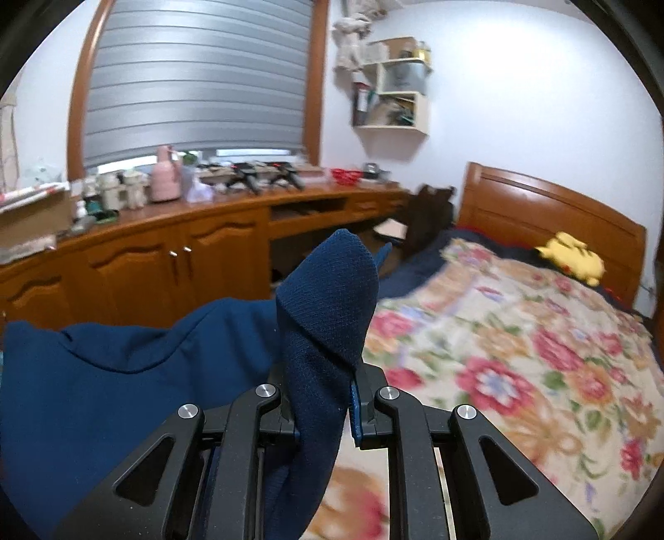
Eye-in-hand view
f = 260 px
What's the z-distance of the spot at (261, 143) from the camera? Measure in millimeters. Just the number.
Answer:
1355
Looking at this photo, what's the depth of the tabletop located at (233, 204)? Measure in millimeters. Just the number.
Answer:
875
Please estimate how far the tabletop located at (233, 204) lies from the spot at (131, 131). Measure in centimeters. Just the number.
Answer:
72
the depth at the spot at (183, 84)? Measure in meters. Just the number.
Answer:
0.88
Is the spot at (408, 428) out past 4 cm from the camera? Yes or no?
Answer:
Yes
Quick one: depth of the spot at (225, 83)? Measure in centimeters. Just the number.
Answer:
104
